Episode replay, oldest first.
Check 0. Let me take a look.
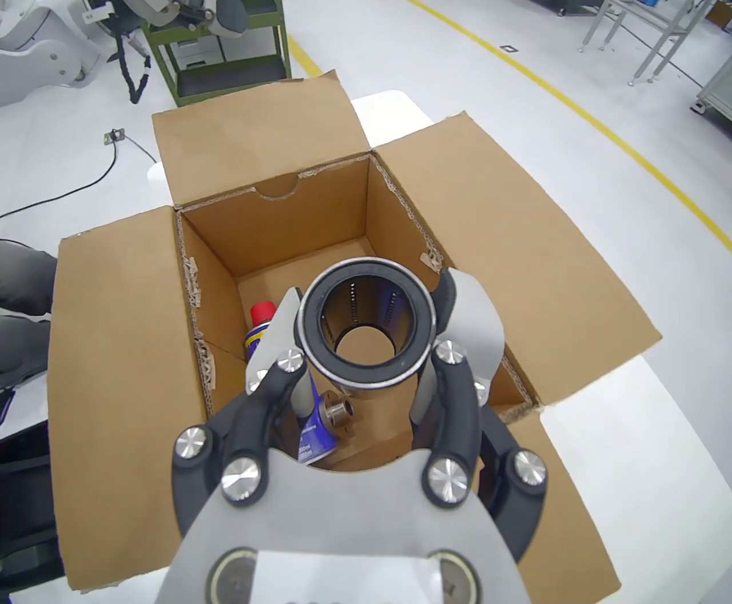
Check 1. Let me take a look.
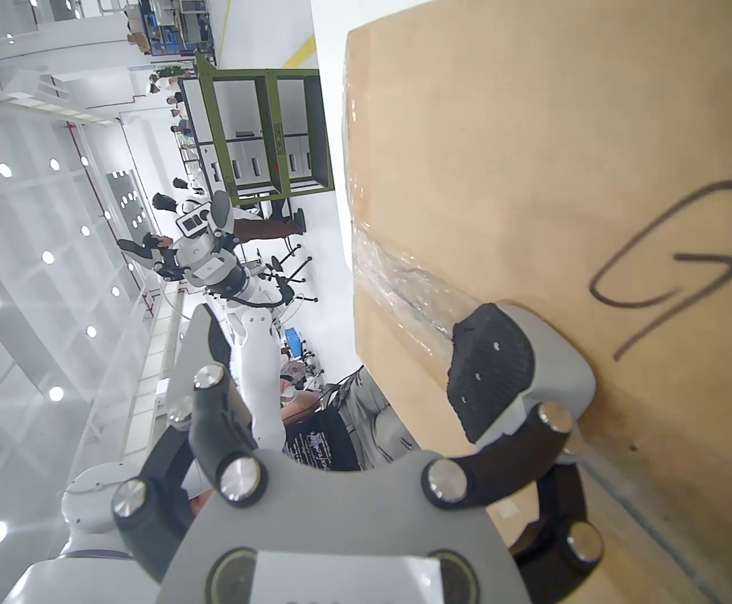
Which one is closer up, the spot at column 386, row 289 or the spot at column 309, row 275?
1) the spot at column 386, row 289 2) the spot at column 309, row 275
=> 1) the spot at column 386, row 289
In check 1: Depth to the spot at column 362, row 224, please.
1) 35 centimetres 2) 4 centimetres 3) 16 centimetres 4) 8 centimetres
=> 3) 16 centimetres
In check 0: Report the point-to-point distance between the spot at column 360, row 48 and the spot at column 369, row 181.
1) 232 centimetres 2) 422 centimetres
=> 1) 232 centimetres
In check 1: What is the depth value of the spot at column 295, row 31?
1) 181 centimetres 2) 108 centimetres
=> 1) 181 centimetres
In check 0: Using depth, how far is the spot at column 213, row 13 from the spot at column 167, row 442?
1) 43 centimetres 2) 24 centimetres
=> 1) 43 centimetres
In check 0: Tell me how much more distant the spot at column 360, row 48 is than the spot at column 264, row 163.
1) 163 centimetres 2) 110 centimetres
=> 1) 163 centimetres
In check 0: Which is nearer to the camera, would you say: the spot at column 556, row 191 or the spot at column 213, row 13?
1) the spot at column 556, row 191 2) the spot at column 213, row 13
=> 2) the spot at column 213, row 13
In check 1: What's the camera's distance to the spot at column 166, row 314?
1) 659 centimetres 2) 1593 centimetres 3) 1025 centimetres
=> 1) 659 centimetres
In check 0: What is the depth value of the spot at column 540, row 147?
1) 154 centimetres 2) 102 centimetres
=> 1) 154 centimetres
